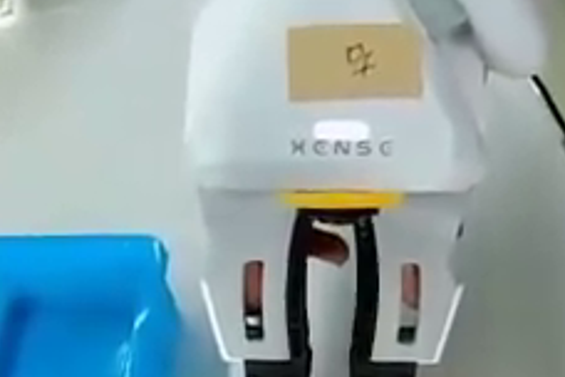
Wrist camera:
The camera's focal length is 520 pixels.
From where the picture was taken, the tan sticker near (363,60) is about 9.3 centimetres away.
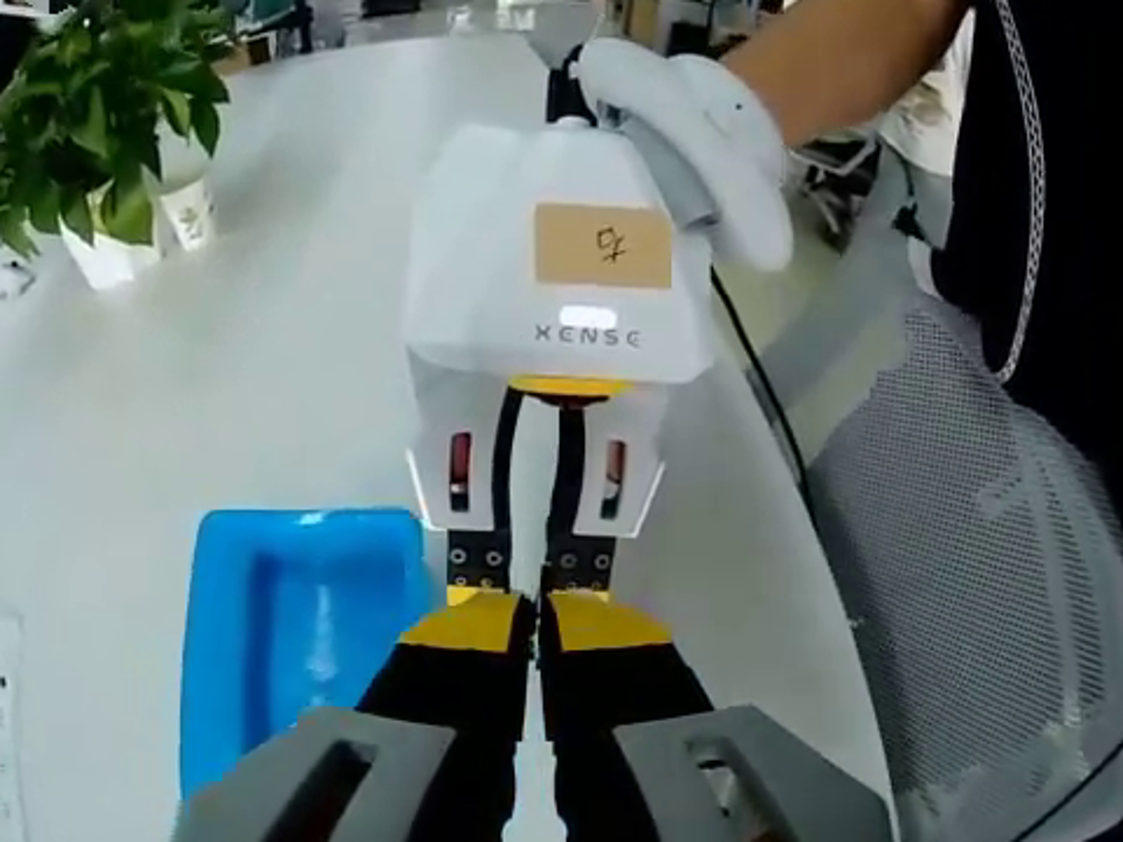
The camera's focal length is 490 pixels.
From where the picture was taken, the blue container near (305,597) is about 23.5 centimetres away.
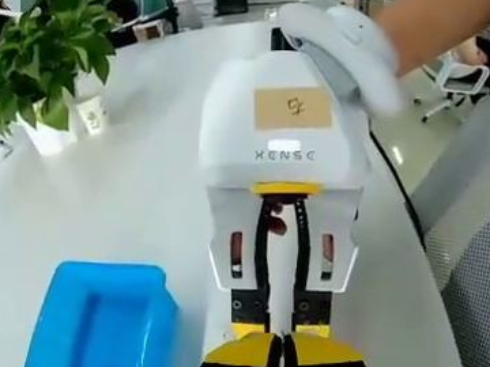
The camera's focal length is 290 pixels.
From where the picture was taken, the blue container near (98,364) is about 18.9 centimetres away.
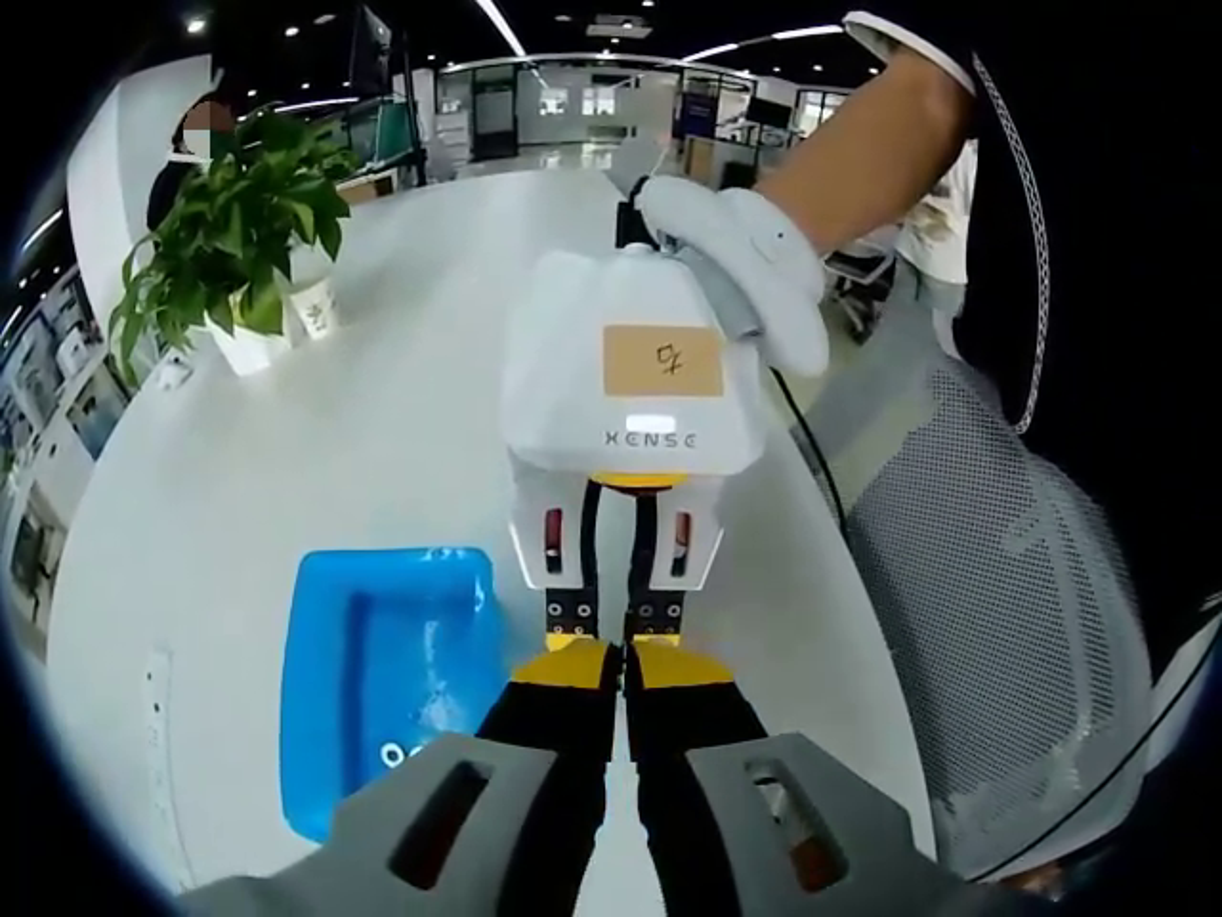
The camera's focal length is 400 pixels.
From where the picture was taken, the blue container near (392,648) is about 19.7 centimetres away.
